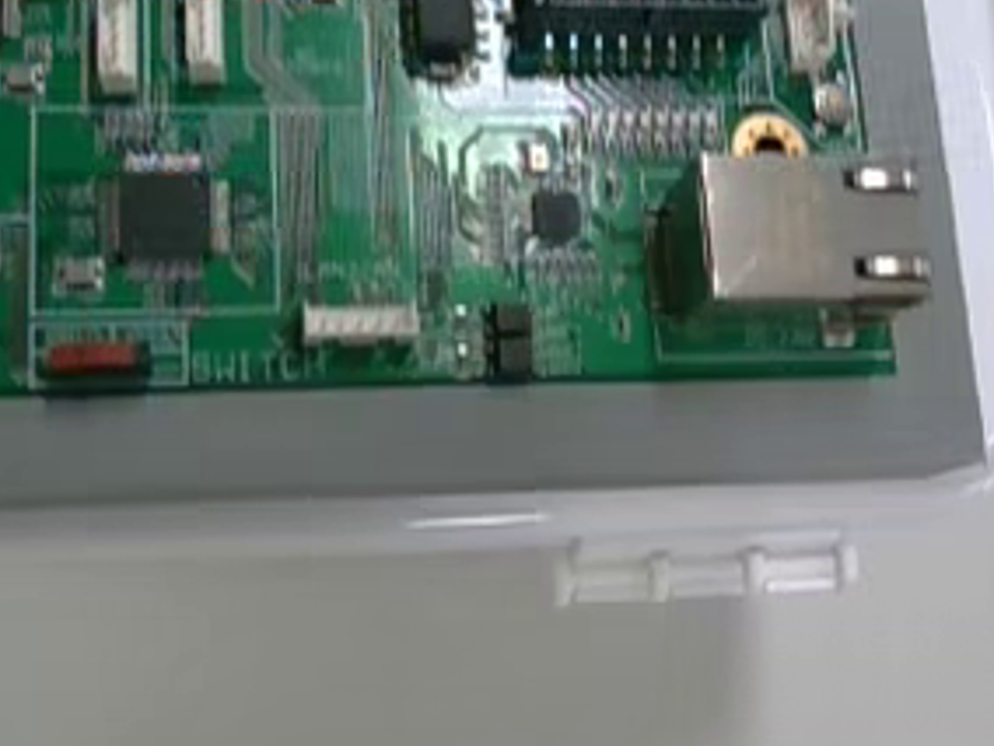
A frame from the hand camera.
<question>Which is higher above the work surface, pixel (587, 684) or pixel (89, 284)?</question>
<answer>It's pixel (89, 284).</answer>
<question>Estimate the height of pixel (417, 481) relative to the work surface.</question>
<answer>Its height is 158 millimetres.</answer>
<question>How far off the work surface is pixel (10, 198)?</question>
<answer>Its height is 159 millimetres.</answer>
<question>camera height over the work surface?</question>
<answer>It's 303 millimetres up.</answer>
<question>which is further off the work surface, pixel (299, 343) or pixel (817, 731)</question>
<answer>It's pixel (299, 343).</answer>
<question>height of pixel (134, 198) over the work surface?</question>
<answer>It's 160 millimetres up.</answer>
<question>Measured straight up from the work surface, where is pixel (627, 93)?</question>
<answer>It's 159 millimetres up.</answer>
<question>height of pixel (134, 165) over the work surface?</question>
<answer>It's 160 millimetres up.</answer>
